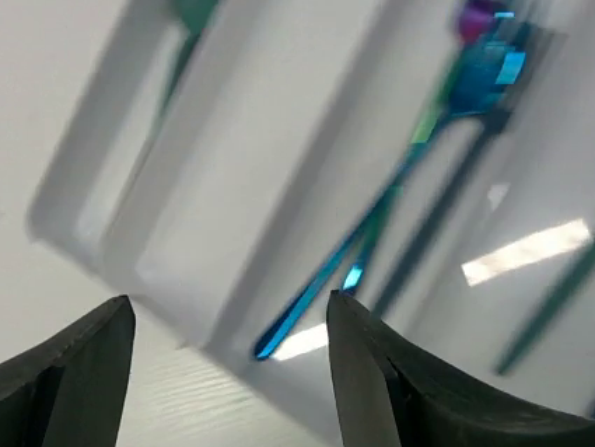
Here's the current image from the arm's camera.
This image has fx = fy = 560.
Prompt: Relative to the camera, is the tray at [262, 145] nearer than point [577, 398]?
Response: Nope

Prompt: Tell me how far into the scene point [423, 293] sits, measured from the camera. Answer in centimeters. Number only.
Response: 26.3

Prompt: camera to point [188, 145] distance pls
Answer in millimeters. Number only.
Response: 324

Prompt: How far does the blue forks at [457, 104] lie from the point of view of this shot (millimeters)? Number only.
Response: 266

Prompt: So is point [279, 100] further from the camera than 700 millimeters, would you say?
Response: Nope

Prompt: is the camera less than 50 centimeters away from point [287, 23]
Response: Yep

